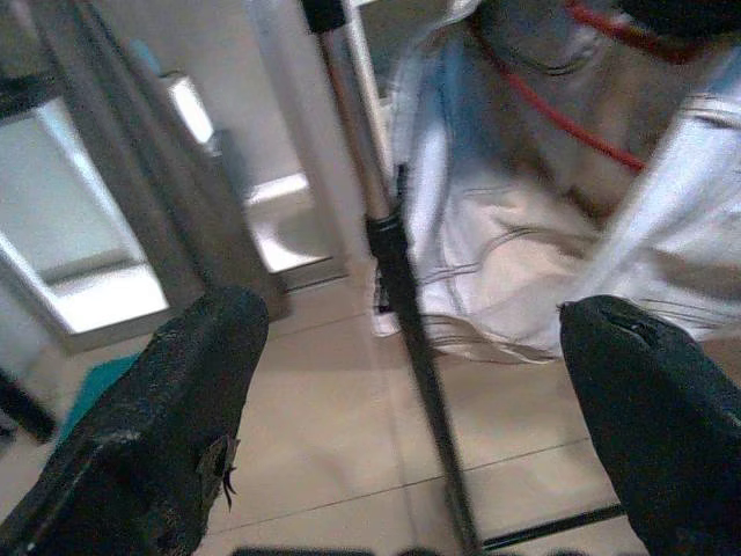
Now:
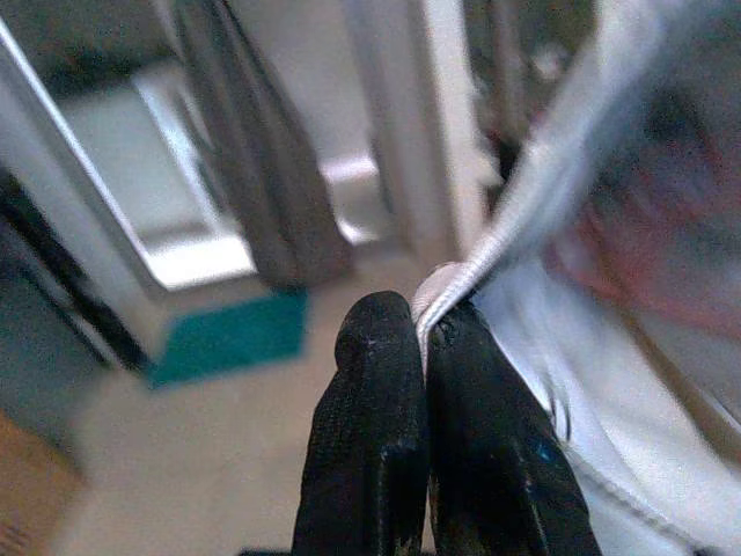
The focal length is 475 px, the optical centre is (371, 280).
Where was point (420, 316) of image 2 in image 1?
on the gripper
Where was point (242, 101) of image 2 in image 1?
[131, 130]
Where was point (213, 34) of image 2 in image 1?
[86, 54]
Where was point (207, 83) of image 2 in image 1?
[86, 112]
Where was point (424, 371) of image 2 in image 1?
on the gripper
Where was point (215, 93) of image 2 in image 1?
[97, 122]
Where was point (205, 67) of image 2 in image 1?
[81, 93]
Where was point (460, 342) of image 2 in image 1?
on the gripper
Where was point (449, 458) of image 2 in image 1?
on the gripper
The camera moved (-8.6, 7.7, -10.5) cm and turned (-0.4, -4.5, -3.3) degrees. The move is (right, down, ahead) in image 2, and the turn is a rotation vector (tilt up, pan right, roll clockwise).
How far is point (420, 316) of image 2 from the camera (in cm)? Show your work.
Match in image 1: it moves with the camera, so can't triangulate
Estimated depth ≈ 8.4 cm
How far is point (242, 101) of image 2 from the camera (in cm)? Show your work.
Match in image 1: (131, 130)
Lens distortion: small
Corrected for the turn = (131, 130) rotated by (0.4, 4.5, 3.3) degrees = (184, 120)
Parallax in x = 184 - 242 = -58 px
Pixels from centre = 184 - 371 = -187 px
Depth = (focal length * move right - pixels from centre * move ahead) / parallax = (475 * (-8.6) - (-187) * (-10.5)) / (-58) = (-4085 - 1963.5) / (-58) = -6048.5 / (-58) = 104.3 cm
